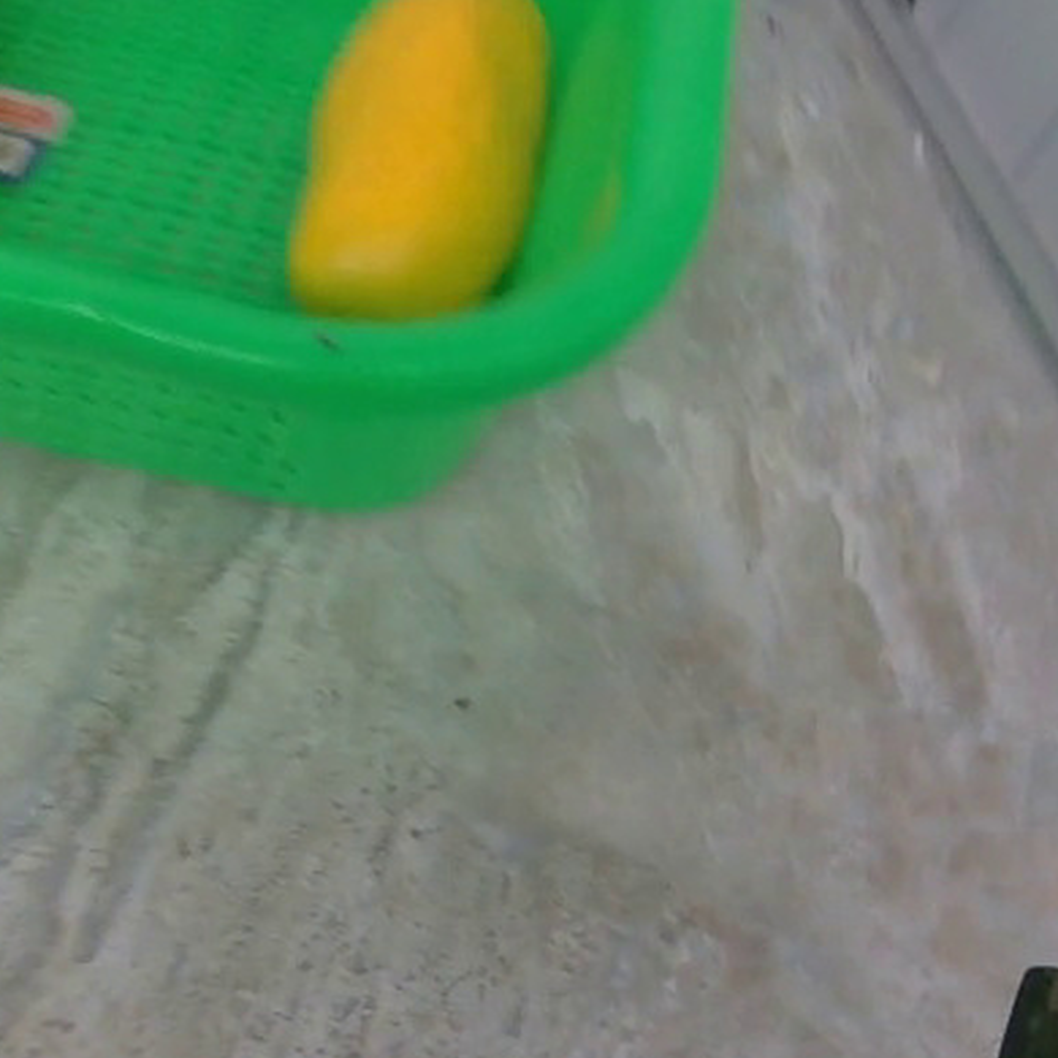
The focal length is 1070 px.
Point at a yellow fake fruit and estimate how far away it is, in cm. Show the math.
Pixel: (432, 112)
Edges: (312, 136), (534, 169)
Apparent size = √((534 − 312)² + (169 − 136)²) = 224 px
Real size ≈ 5.4 cm
Distance from the camera = focal length × real size ÷ apparent size = 1070 × 5.4 ÷ 224 = 25.8 cm
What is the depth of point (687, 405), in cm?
28.3
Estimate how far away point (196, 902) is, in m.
0.214
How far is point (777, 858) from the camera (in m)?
0.232
